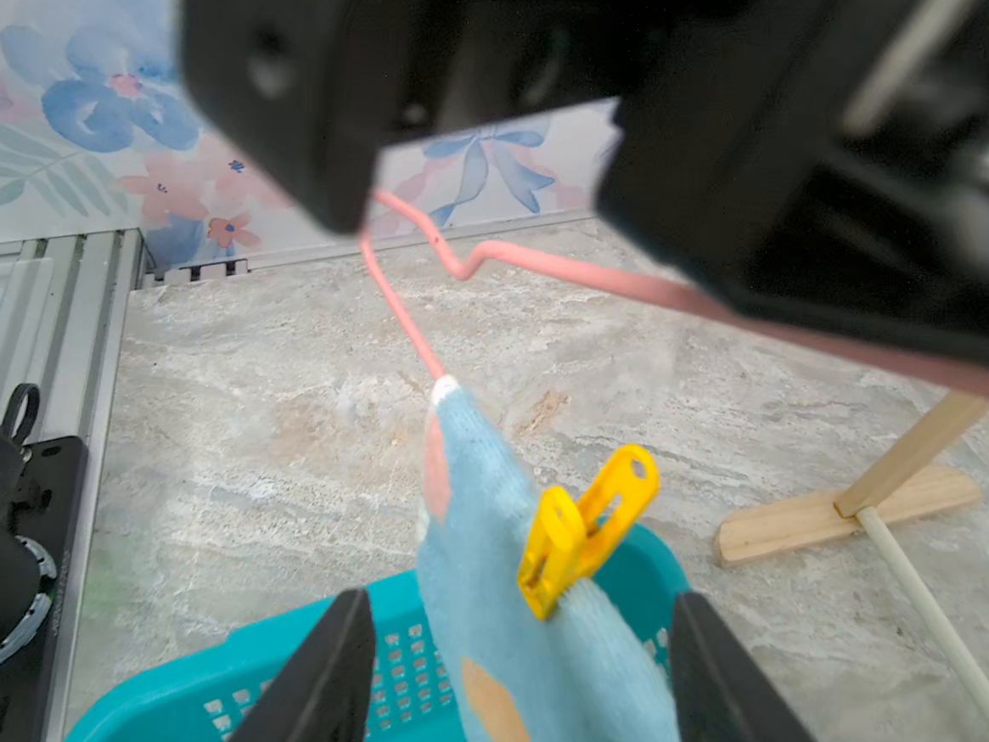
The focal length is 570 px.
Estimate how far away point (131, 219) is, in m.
0.525
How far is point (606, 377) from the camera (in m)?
0.485
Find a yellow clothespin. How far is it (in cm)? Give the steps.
Location: (589, 531)
Edge pixels: (545, 492), (612, 552)
Apparent span = √((612 − 545)² + (552 − 492)²) = 90 px
Actual span ≈ 2.0 cm
Distance = focal length × actual span / apparent span = 570 × 2.0 / 90 = 12.7 cm
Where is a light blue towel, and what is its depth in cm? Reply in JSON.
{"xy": [551, 687], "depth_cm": 15.1}
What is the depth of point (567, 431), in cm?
44.5
